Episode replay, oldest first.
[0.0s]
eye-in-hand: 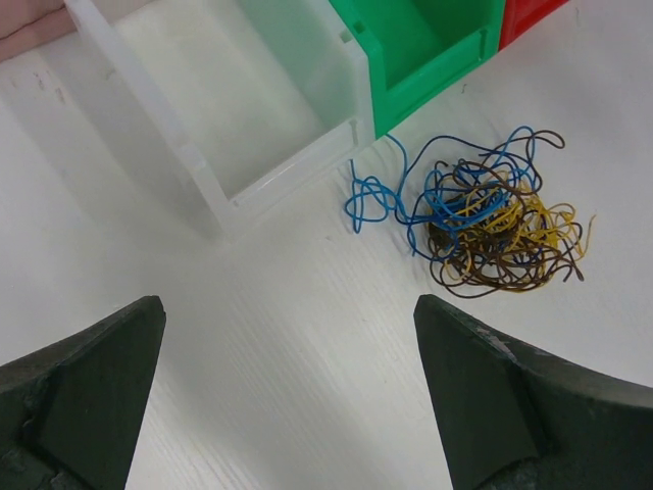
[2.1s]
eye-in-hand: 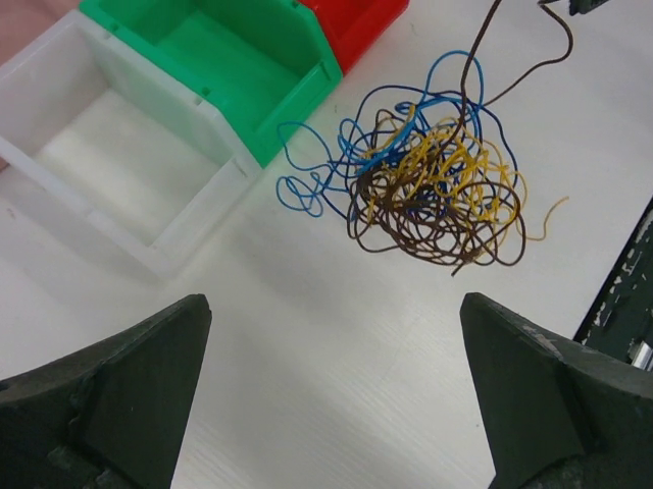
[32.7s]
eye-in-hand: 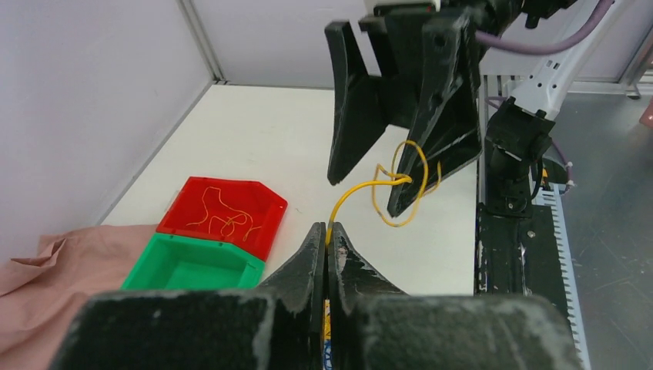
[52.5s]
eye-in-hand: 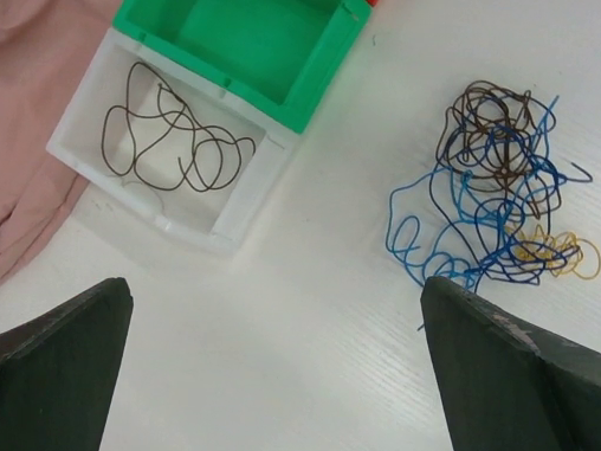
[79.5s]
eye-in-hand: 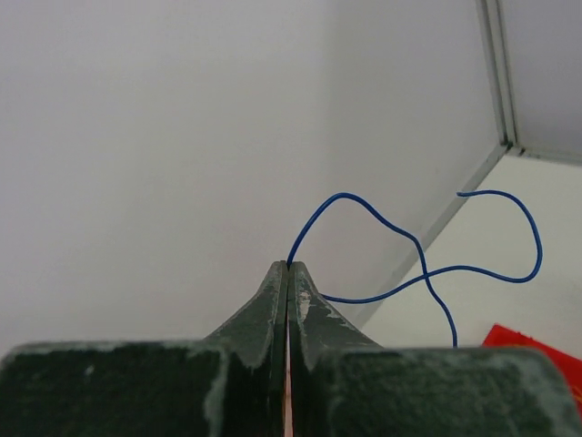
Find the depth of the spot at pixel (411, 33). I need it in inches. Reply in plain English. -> The depth is 23 in.
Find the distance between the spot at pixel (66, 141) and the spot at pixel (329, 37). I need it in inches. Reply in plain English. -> Straight line: 13 in.
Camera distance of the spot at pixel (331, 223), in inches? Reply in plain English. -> 24 in, roughly.
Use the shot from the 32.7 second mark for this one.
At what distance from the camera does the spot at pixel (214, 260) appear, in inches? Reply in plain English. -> That's 21 in.
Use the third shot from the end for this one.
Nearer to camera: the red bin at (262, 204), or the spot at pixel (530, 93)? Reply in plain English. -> Going with the spot at pixel (530, 93).
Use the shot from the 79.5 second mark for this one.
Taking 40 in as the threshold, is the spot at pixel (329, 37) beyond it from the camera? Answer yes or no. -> no
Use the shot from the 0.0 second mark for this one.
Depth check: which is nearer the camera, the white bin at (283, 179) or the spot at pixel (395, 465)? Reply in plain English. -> Closer: the white bin at (283, 179)
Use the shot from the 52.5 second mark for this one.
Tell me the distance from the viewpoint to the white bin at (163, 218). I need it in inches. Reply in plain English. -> Its depth is about 16 in.
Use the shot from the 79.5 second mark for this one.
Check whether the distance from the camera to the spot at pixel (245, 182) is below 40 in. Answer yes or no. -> yes
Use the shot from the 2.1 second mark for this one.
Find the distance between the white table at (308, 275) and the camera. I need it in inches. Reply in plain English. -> Its depth is about 15 in.
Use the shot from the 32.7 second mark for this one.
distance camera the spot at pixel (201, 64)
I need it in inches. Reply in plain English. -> 37 in from the camera.
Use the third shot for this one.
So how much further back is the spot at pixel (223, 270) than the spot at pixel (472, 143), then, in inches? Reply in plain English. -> Around 13 in deeper.
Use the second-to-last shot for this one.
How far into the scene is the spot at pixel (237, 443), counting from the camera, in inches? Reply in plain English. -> Depth: 18 in.
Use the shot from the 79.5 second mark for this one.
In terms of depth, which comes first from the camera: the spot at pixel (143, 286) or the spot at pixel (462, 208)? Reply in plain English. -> Going with the spot at pixel (143, 286).
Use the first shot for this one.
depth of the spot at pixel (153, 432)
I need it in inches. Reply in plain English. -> About 11 in.
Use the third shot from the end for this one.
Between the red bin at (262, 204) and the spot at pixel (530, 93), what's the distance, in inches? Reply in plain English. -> Around 18 in, point to point.
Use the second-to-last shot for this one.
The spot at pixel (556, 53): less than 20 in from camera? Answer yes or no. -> yes
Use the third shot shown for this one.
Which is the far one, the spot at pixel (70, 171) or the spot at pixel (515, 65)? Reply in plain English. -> The spot at pixel (515, 65) lies farther out.
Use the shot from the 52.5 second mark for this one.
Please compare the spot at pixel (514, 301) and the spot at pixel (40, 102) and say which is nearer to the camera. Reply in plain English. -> The spot at pixel (514, 301) sits closer.
